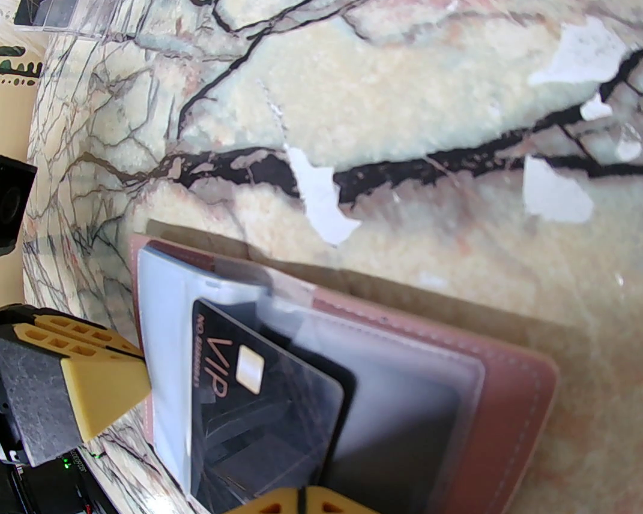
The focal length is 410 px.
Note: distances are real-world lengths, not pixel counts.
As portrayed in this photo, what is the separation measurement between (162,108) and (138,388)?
4.58 inches

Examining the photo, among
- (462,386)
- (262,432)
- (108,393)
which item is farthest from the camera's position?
(108,393)

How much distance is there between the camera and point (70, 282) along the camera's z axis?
249 millimetres

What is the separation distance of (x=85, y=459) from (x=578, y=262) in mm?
397

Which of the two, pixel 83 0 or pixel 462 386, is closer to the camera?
pixel 462 386

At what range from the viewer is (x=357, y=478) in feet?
0.274

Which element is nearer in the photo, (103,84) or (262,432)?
(262,432)

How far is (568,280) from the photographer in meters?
0.065

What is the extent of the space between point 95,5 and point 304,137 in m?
0.223

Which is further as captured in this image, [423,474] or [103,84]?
[103,84]

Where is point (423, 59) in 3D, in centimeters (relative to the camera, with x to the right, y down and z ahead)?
(2.3, -4.5, 8.1)

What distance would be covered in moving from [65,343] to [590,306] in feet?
0.570

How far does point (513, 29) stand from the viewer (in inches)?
2.60

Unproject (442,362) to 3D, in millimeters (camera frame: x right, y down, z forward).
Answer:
(23, 20, 72)

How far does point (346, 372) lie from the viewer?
0.086 metres

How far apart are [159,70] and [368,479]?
17.5 cm

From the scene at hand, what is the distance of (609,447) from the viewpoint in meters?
0.057

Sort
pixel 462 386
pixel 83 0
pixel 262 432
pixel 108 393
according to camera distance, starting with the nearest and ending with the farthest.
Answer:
1. pixel 462 386
2. pixel 262 432
3. pixel 108 393
4. pixel 83 0

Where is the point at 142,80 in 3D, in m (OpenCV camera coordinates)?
(-0.084, -0.086, 0.165)

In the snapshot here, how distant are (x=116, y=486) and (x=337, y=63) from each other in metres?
0.308

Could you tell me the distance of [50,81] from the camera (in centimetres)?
32.1

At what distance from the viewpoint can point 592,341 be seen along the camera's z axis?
61mm

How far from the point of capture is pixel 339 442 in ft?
0.284
